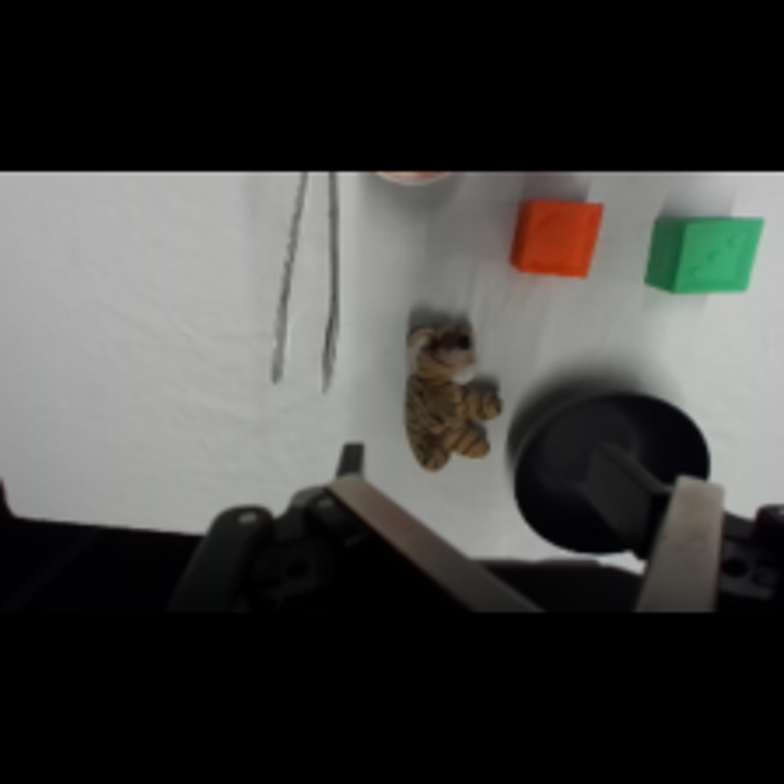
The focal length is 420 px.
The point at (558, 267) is 1.9 inches above the table.
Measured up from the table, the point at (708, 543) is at 13.1 inches.
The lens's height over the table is 16.1 inches.
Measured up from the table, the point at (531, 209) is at 1.8 inches.
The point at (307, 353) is 0.0 inches above the table.
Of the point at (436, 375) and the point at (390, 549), the point at (436, 375) is lower.
